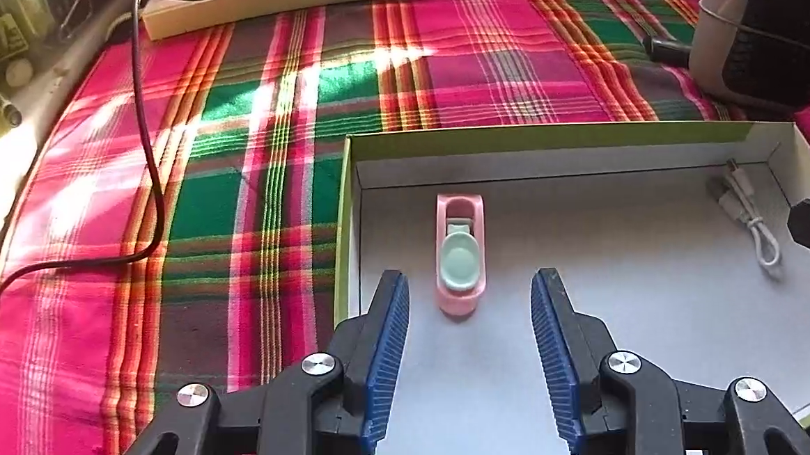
Operator: How long does the pink clip at pixel (462, 278) measure from end to end? I need it in cm.
Robot: 4.7 centimetres
